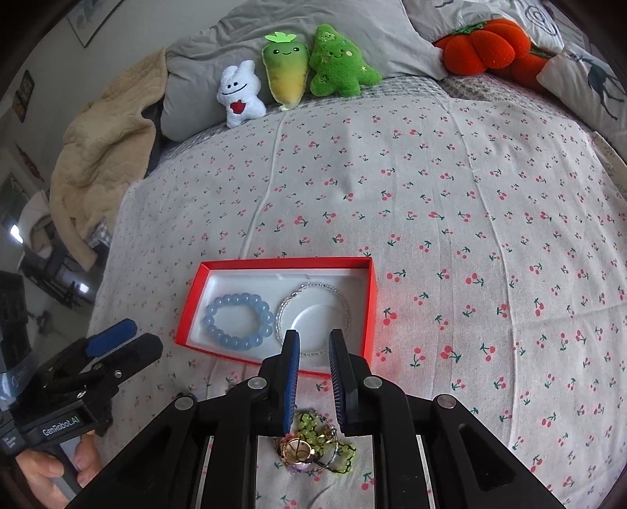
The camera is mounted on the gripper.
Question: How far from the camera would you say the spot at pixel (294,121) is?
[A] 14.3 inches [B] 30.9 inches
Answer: [A] 14.3 inches

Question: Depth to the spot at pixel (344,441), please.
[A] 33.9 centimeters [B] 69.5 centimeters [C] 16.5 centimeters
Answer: [C] 16.5 centimeters

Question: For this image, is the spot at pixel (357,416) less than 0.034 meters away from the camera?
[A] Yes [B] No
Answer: [B] No

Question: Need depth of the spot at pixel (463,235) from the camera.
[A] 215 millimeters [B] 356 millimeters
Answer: [A] 215 millimeters

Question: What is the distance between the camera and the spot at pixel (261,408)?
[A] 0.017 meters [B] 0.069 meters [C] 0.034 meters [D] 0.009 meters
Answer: [B] 0.069 meters

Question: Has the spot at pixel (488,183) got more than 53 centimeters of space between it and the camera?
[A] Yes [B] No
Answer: [B] No

